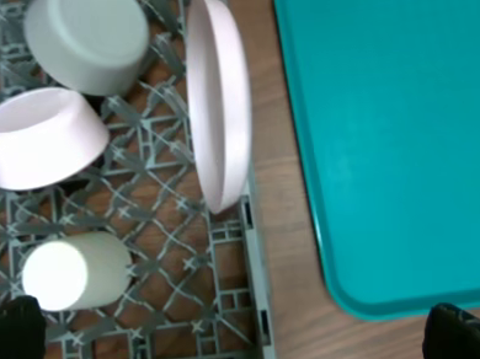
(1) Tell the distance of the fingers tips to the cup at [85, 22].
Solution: Something like 34.5 centimetres.
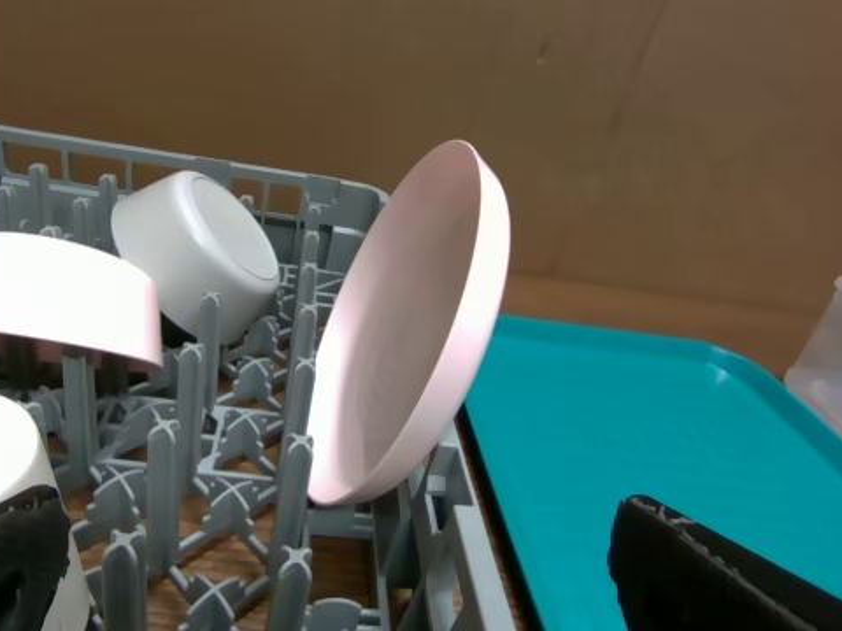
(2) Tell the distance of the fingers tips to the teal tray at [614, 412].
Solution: Something like 40.2 centimetres.
